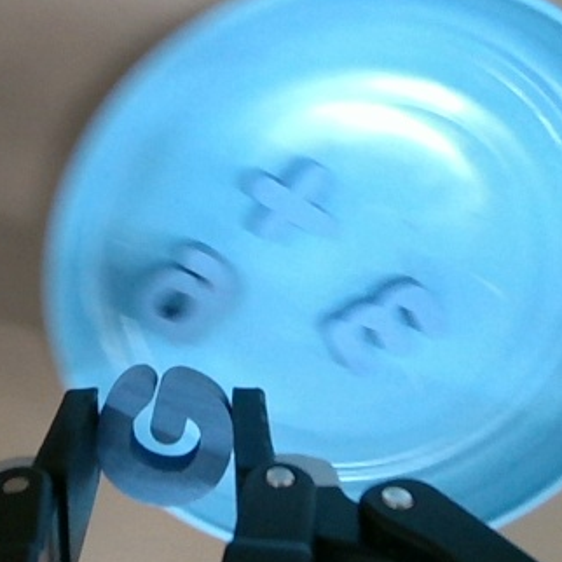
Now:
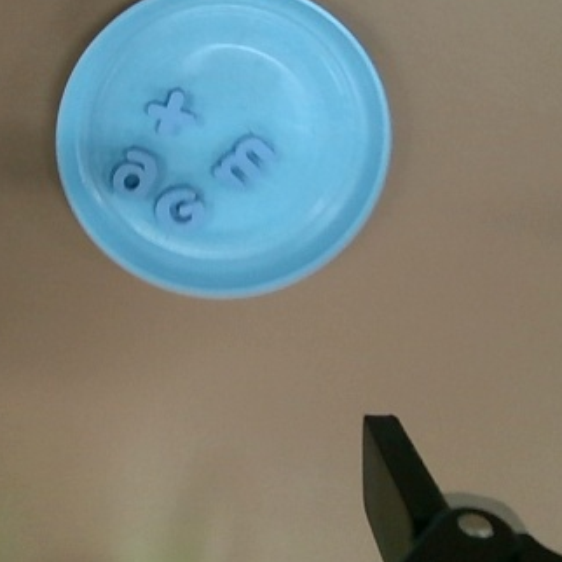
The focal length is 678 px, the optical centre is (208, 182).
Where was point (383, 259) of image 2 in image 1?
[539, 534]
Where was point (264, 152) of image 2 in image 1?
[428, 316]
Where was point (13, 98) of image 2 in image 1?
[2, 95]
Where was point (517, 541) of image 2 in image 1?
on the gripper
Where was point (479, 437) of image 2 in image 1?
out of view
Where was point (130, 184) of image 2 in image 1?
[169, 307]
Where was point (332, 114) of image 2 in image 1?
[560, 279]
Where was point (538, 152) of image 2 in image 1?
out of view
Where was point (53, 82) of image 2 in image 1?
[87, 87]
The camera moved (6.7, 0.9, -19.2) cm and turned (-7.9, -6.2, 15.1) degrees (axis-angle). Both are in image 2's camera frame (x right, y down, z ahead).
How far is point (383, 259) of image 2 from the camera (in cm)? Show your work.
In image 1: (539, 534)
Lens distortion: small
Without the rotation = (539, 534) rotated by (7.9, 6.2, -15.1) degrees = (686, 336)
Shift in x = 686 - 383 = 303 px
Pixels from centre = 686 - 208 = 478 px
Depth = (focal length * move right - pixels from centre * move ahead) / shift = (678 * 6.7 - 478 * (-19.2)) / 303 = (4542.6 - (-9177.6)) / 303 = 13720.2 / 303 = 45.3 cm
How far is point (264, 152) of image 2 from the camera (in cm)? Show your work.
In image 1: (428, 316)
Lens distortion: small
Without the rotation = (428, 316) rotated by (7.9, 6.2, -15.1) degrees = (525, 152)
Shift in x = 525 - 264 = 261 px
Pixels from centre = 525 - 208 = 317 px
Depth = (focal length * move right - pixels from centre * move ahead) / shift = (678 * 6.7 - 317 * (-19.2)) / 261 = (4542.6 - (-6086.4)) / 261 = 10629 / 261 = 40.7 cm
